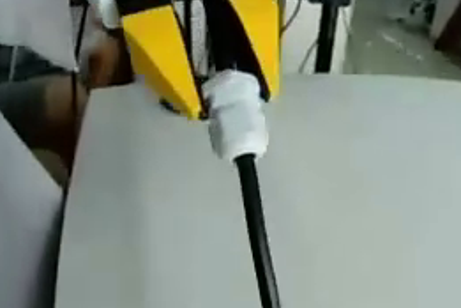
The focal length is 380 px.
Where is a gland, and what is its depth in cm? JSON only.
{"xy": [234, 117], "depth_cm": 12.3}
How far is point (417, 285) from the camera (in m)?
0.280
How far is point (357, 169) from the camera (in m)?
0.389
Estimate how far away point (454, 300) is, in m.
0.270
